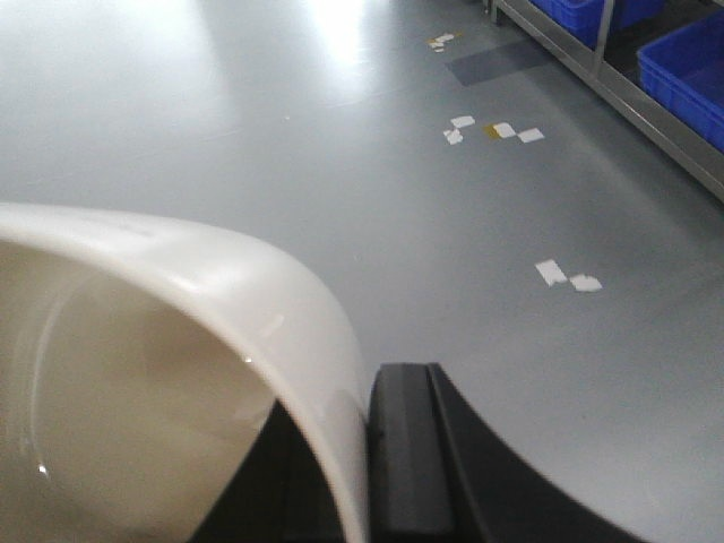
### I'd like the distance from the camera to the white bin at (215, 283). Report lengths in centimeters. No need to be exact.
Around 10 centimeters.

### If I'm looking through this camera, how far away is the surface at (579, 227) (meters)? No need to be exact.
Around 1.40 meters.

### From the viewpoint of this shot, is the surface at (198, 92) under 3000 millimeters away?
Yes.

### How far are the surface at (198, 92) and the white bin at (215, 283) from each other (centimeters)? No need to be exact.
Around 207 centimeters.

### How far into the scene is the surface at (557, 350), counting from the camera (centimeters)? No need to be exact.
Around 121 centimeters.

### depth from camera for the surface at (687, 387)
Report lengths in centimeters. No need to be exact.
Around 112 centimeters.

